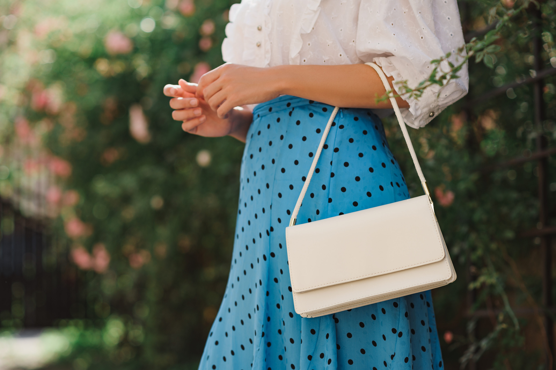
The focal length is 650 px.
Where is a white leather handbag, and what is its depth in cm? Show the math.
Position in the image: (366, 250)
Edges: (295, 292), (432, 207)
Size in the image = √((432 − 295)² + (292 − 207)²) = 161 px
Real size ≈ 24.0 cm
Distance from the camera = focal length × real size ÷ size in the image = 650 × 24.0 ÷ 161 = 96.9 cm
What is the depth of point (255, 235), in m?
1.10
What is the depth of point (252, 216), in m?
1.11
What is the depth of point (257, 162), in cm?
111.3
